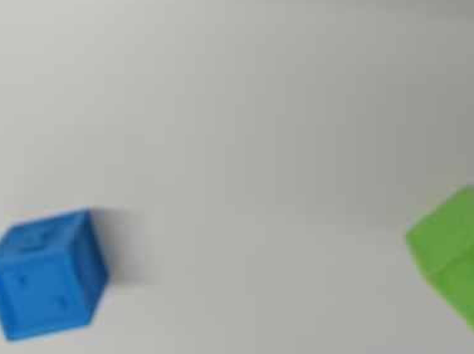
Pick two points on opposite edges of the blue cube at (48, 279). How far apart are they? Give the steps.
Real size: about 6.9 cm
Endpoints: (35, 221), (59, 329)
Apparent size = sqrt((59 - 35)^2 + (329 - 221)^2) = 111 px
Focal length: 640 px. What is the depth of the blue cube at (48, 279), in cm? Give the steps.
Depth = focal length * real size / apparent size = 640 * 6.9 / 111 = 39.8 cm
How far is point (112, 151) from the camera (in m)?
0.412
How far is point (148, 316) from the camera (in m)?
0.440
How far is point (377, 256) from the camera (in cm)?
42.7
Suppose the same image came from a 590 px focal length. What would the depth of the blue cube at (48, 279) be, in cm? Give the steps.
Depth = focal length * real size / apparent size = 590 * 6.9 / 111 = 36.7 cm
